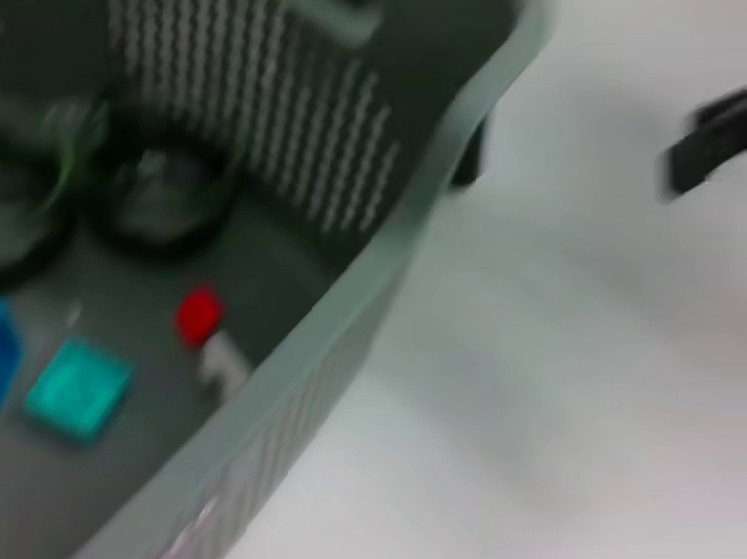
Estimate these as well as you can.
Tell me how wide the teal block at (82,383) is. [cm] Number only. 3.4
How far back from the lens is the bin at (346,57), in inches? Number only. 12.7
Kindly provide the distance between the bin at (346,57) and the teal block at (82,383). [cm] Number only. 17.5
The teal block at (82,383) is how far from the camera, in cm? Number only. 33.8
